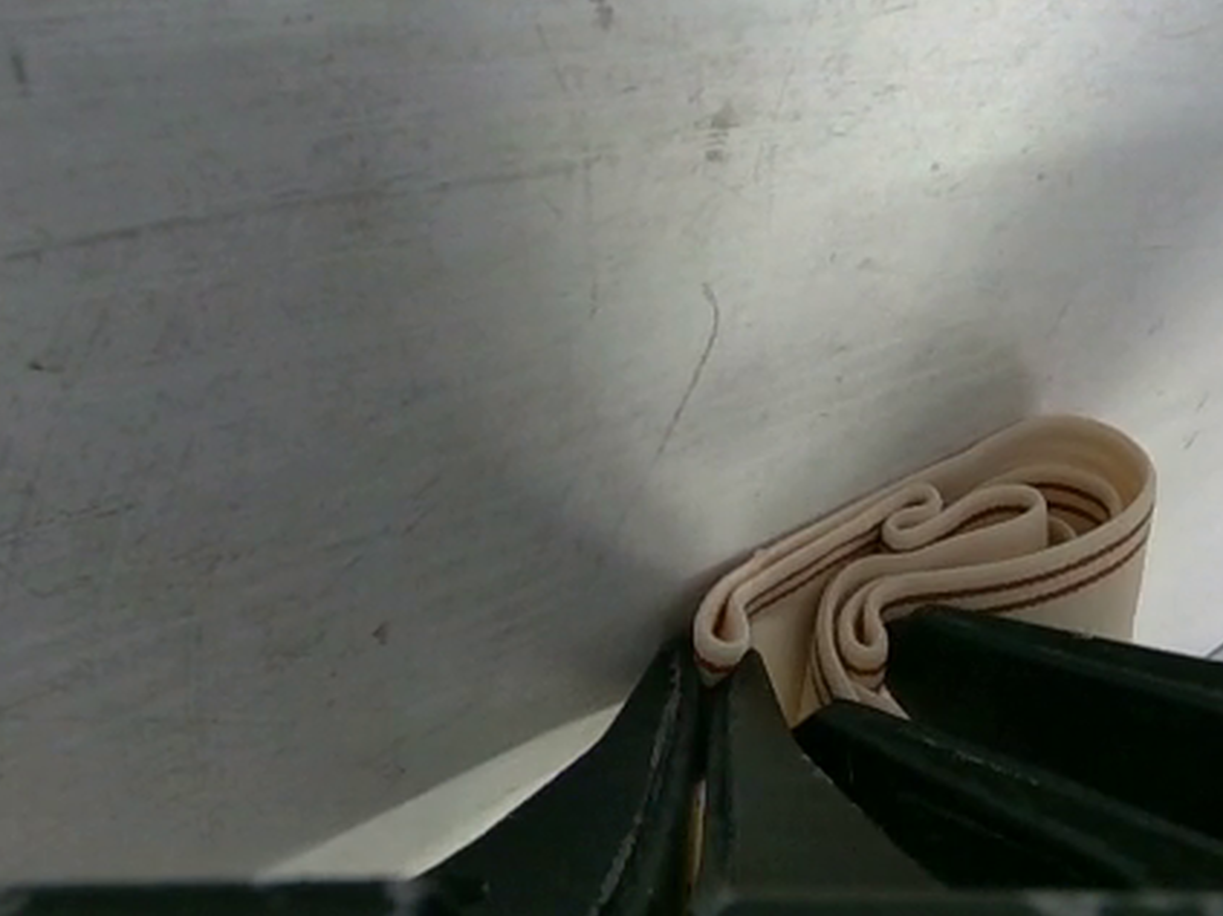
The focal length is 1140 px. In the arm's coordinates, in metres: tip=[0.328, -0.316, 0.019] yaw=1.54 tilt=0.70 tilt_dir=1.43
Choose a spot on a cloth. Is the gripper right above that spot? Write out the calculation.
Cloth: pixel (1024, 524)
Where the gripper would land: (697, 642)
Offset right in the picture ~ 0.044 m
Offset up in the picture ~ 0.005 m
Picture right, in the arm's axes = (cos(yaw), sin(yaw)) = (cos(1.54), sin(1.54)) = (0.031, 1.000)
Picture up, in the arm's axes = (-sin(yaw), cos(yaw)) = (-1.000, 0.031)
Move = offset right * picture right + offset up * picture up = 0.044 * (0.031, 1.000) + 0.005 * (-1.000, 0.031) = (-0.004, 0.044) m
Goal = tip + move = (0.328, -0.316) + (-0.004, 0.044) = (0.324, -0.272) m
Distance to move = sqrt((-0.004)**2 + 0.044**2) = 0.044 m
Lined up (within 0.02 m)? 0.044 >= 0.02, so no
